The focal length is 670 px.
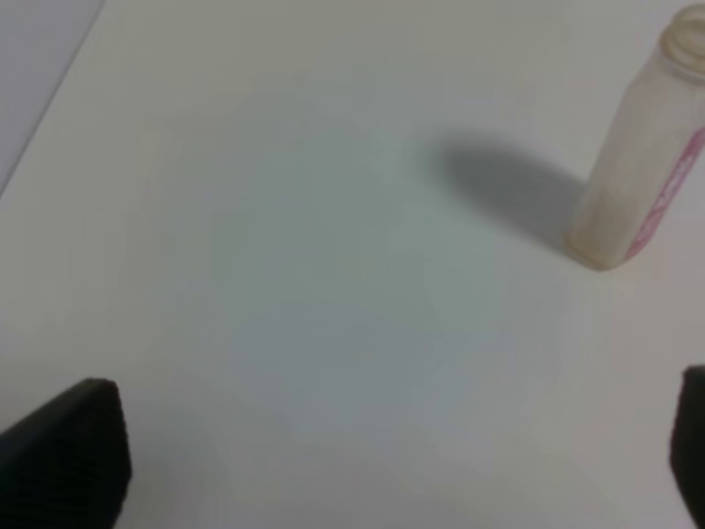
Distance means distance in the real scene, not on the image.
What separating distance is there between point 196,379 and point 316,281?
3.44 inches

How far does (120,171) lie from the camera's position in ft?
1.476

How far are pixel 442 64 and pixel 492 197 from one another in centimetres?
14.7

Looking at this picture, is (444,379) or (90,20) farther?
(90,20)

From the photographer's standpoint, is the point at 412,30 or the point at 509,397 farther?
the point at 412,30

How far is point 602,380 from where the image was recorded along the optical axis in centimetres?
34.5

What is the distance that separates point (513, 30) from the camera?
0.553m

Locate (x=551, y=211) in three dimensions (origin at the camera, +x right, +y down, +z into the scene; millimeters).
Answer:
(125, -31, 421)

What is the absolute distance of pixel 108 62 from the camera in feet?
1.735

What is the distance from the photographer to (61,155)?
0.460m

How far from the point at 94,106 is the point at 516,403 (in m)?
0.363

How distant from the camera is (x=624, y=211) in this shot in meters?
0.362

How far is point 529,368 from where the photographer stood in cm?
35.0

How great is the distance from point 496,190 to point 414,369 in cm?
14.6

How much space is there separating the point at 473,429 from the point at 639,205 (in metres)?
0.147

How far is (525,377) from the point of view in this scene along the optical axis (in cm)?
34.7

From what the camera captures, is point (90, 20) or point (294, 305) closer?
point (294, 305)

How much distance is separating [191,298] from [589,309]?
8.80 inches

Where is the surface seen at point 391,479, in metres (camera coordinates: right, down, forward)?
(0.019, 0.102, 0.313)

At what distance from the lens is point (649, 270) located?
0.391m

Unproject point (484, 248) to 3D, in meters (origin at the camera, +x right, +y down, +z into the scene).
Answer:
(0.080, -0.007, 0.402)
